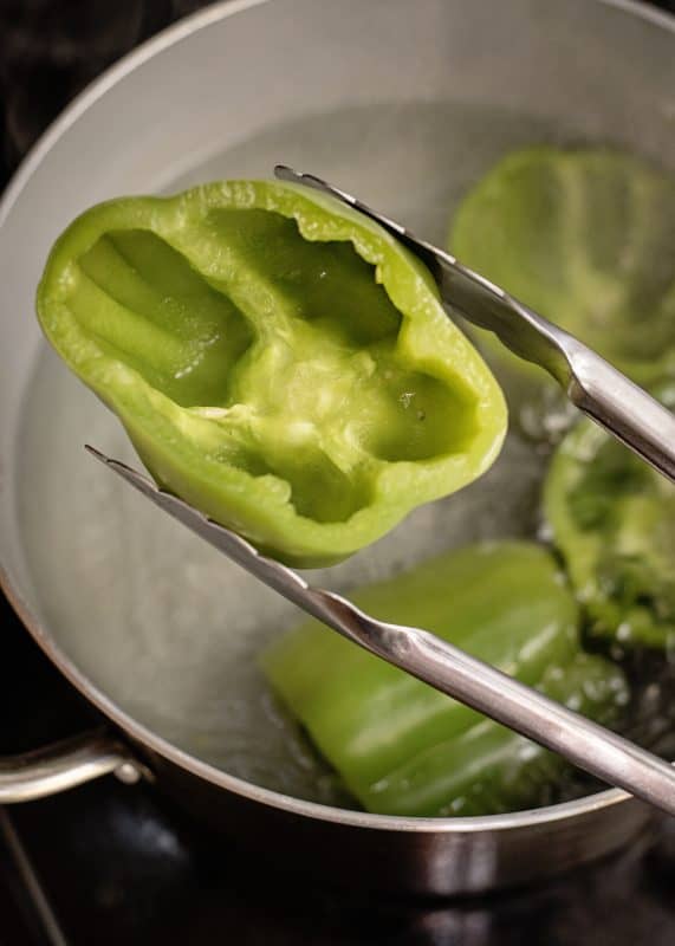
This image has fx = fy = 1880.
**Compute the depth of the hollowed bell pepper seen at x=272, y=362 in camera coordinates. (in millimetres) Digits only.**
356

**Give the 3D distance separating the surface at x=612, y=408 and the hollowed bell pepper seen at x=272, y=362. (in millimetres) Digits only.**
66

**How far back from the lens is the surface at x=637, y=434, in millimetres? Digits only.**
334

